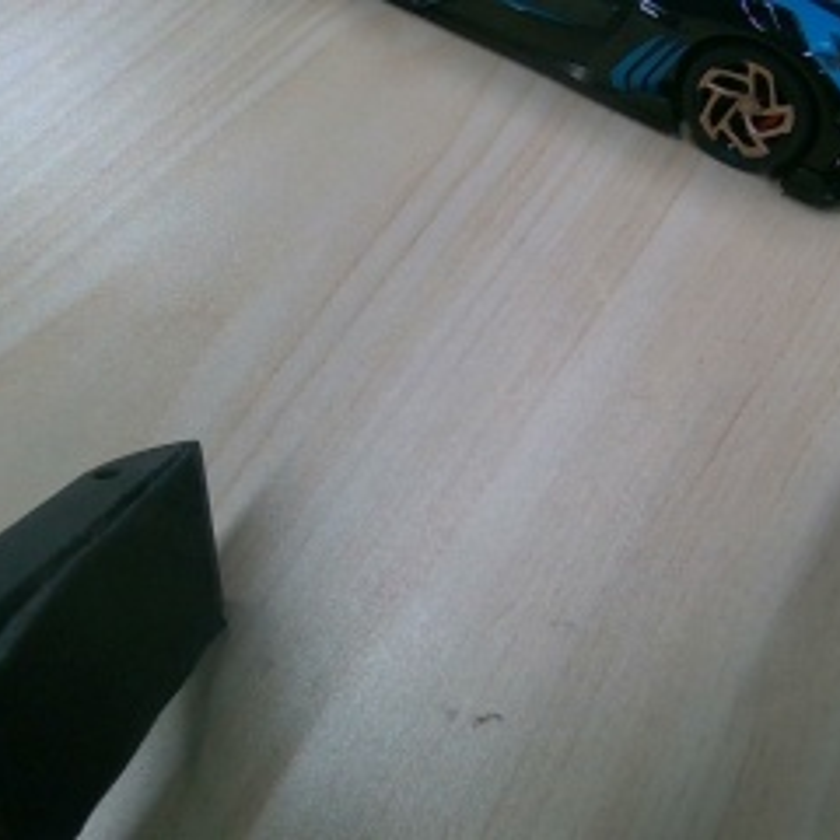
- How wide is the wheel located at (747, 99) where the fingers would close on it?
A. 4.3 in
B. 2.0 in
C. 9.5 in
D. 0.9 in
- D.
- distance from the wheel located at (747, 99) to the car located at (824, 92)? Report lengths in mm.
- 12 mm.
